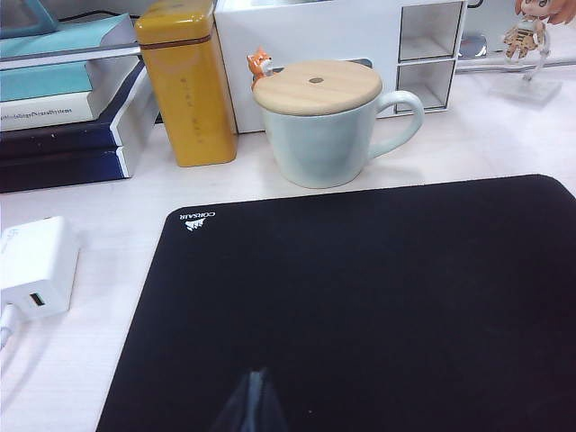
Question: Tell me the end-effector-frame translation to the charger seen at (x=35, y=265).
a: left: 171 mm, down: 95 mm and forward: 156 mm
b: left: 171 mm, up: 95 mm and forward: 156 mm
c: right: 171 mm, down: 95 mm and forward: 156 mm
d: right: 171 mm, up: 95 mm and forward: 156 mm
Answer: a

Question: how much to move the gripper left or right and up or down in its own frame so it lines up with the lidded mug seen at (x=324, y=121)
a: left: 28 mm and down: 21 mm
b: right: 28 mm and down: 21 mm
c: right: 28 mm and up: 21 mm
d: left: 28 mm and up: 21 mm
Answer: b

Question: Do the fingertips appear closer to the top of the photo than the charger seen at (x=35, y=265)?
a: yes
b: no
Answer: b

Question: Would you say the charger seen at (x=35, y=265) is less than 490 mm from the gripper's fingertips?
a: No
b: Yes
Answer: b

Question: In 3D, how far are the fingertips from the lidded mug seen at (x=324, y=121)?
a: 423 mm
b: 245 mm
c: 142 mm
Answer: b

